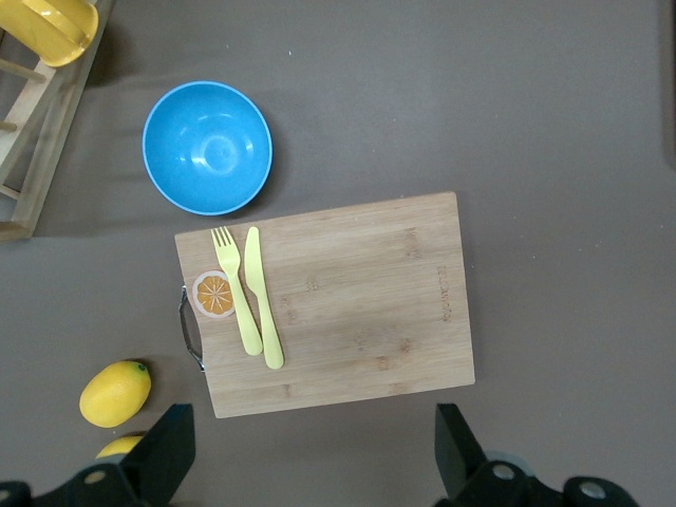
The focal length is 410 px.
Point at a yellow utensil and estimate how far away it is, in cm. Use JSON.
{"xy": [224, 243], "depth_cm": 47.3}
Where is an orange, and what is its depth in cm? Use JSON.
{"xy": [212, 296], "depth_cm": 48.4}
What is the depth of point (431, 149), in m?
0.472
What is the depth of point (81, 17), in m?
0.384
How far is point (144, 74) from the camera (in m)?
0.460
